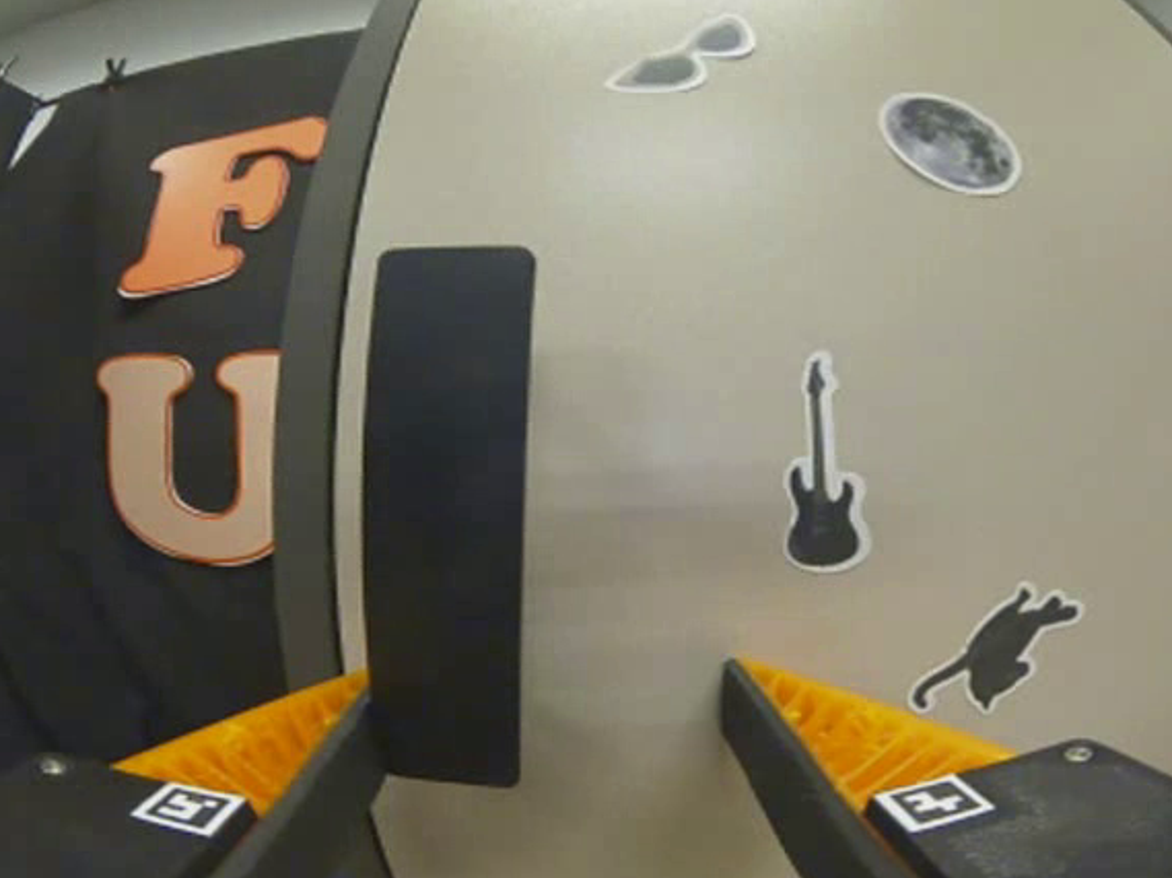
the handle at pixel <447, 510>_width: 3.2 cm
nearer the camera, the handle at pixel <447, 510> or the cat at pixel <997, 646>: the handle
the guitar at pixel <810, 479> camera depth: 16.7 cm
